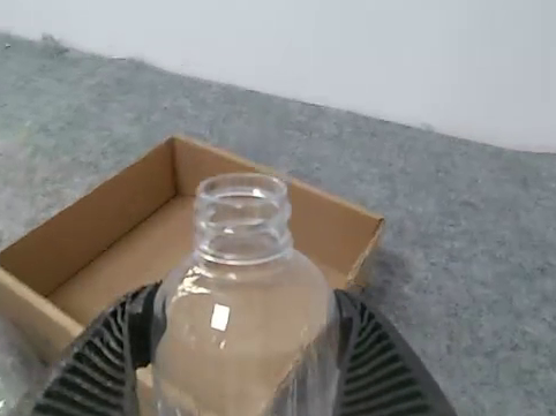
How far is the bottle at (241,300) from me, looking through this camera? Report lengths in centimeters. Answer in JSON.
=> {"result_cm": 11.3}
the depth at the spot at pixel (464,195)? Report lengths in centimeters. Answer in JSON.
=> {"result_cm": 41.2}
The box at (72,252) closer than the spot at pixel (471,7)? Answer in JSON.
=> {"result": true}
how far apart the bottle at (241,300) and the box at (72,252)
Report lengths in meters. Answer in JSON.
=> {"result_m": 0.253}
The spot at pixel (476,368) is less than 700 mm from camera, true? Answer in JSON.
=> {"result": true}
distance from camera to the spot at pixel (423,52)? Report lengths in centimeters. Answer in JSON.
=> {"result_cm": 44.3}
